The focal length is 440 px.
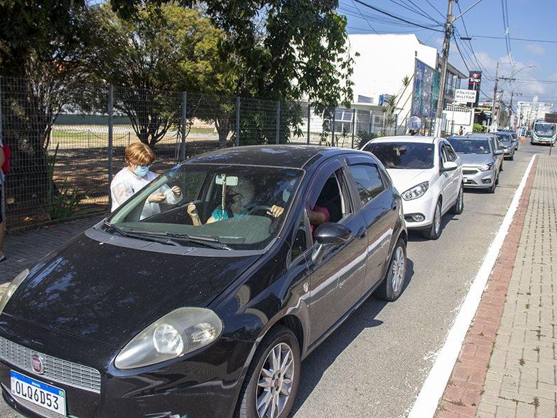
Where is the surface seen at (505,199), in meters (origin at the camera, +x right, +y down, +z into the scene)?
(6.62, -0.28, 12.80)

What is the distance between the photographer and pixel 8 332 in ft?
8.14

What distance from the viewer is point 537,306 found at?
485 centimetres

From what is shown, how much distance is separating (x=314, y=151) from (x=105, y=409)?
104 inches

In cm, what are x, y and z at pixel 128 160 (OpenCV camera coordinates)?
(-158, -51, 471)

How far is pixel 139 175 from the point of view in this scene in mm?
4695

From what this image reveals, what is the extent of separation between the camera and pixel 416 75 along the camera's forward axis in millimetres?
42950

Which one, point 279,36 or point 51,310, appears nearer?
point 51,310

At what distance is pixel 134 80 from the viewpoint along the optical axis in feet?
58.3

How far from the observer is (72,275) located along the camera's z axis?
2773 millimetres

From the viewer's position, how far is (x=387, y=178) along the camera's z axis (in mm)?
5104

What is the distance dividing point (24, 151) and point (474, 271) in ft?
23.5

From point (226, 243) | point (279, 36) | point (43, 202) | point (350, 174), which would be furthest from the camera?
point (279, 36)

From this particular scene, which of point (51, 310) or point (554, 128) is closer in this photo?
point (51, 310)

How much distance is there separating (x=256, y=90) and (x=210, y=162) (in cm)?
967

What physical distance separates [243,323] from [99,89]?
23.9 ft

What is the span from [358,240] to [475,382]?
1.41 meters

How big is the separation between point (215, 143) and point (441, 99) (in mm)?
14600

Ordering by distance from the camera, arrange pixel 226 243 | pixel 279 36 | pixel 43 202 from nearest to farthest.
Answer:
pixel 226 243 < pixel 43 202 < pixel 279 36

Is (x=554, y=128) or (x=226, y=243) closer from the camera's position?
(x=226, y=243)

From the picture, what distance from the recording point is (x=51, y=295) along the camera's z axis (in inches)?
103

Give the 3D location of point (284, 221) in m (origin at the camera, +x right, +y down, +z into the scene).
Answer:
(0.04, 0.09, 3.07)

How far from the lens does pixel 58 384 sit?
2.25m
